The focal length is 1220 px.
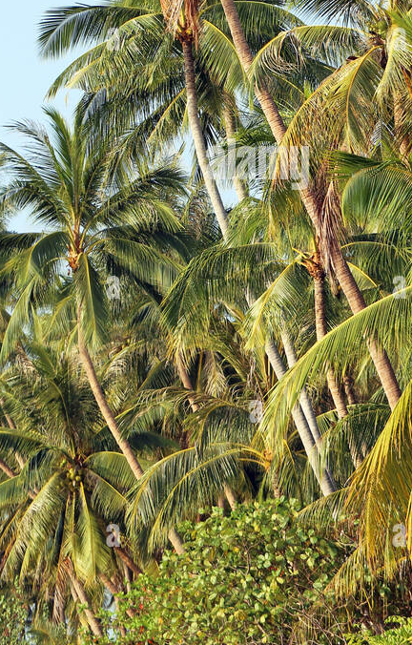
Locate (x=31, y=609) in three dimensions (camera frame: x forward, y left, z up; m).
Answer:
(35.90, 4.94, -8.11)

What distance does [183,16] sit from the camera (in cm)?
1926

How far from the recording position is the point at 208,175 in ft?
70.5

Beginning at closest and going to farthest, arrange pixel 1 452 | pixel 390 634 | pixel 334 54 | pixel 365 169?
pixel 365 169, pixel 390 634, pixel 334 54, pixel 1 452

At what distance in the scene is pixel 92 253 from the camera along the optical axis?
82.0 ft

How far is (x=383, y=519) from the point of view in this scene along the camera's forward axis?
37.9ft

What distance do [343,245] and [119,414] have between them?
10499mm

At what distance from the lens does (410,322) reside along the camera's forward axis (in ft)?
39.8

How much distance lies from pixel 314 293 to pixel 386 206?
24.4 ft

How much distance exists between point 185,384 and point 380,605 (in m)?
11.9

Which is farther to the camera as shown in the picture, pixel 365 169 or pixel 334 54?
pixel 334 54

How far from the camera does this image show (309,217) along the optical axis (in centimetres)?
1702

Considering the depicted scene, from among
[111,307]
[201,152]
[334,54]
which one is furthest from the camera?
[111,307]

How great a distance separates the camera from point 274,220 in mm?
16621

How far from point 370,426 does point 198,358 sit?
10.6 m

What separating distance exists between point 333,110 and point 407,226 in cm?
286

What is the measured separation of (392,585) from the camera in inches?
664

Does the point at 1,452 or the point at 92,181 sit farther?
the point at 1,452

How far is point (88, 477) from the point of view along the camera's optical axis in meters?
26.7

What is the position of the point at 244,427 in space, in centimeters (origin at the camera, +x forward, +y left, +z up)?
(2305, -73, -196)

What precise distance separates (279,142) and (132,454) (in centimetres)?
1115

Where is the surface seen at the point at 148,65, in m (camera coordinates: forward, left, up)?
(22.58, 1.09, 4.81)
